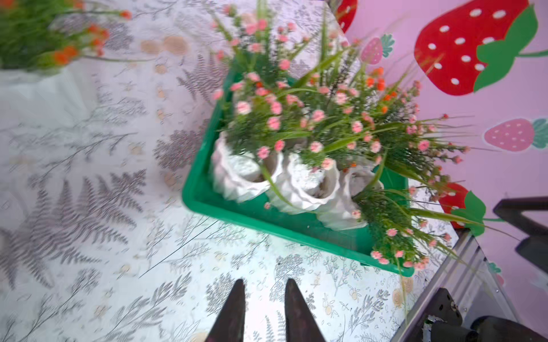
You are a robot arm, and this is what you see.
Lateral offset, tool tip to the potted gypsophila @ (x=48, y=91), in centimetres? Estimate: 22.6 cm left.
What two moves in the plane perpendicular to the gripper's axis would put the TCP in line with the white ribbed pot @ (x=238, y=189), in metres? The gripper should go 0.036 m left and 0.030 m down.
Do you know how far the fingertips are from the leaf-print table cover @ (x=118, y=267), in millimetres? Around 217 mm, I'd say.
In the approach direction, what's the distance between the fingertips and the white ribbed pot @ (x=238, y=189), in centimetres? 13.7 cm in the pointing direction.
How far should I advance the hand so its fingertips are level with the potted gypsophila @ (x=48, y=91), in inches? Close to 5.9 in.
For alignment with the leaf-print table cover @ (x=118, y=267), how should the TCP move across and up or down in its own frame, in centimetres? It's 17.1 cm left and 9.9 cm down.
